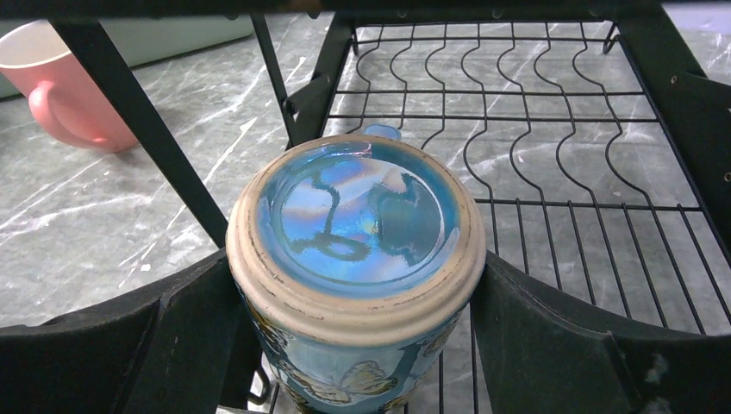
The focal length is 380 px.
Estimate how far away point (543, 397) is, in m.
0.080
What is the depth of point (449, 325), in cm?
10.9
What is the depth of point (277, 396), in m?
0.220
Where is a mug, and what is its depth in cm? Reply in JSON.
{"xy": [71, 109], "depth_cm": 29.9}
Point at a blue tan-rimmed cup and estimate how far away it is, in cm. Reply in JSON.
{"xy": [356, 233], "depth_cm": 11.4}
